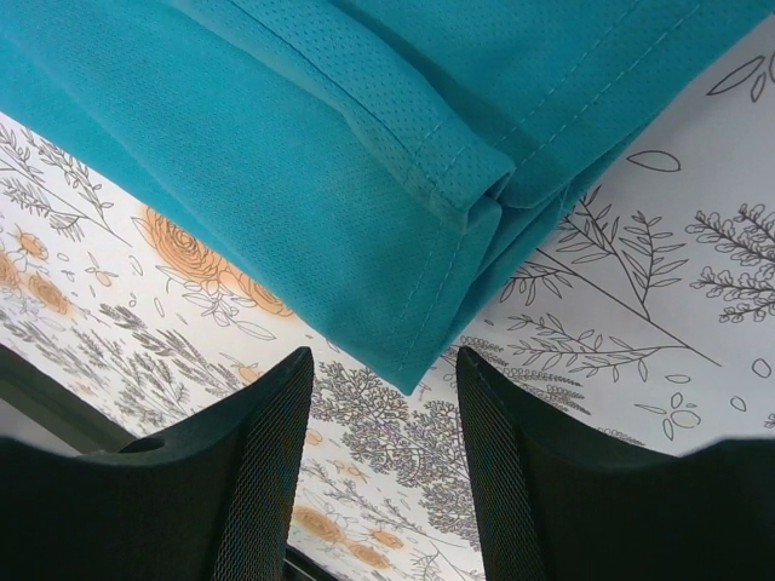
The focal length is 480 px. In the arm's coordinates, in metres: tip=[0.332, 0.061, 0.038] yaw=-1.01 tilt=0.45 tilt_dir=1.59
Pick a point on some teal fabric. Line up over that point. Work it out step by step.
Teal fabric: at (288, 166)
Where the gripper would land: (388, 348)
Offset right in the picture: about -0.035 m
Offset up in the picture: about 0.051 m
Picture right, in the arm's axes = (cos(yaw), sin(yaw)) = (cos(-1.01), sin(-1.01)) = (0.532, -0.847)
Picture up, in the arm's axes = (-sin(yaw), cos(yaw)) = (0.847, 0.532)
Move = offset right * picture right + offset up * picture up = -0.035 * (0.532, -0.847) + 0.051 * (0.847, 0.532) = (0.025, 0.057) m
Target = tip + move = (0.332, 0.061) + (0.025, 0.057) = (0.357, 0.118) m
Distance to move = sqrt(0.025^2 + 0.057^2) = 0.062 m
Lined up to begin with (within 0.02 m)? 0.062 >= 0.02, so no
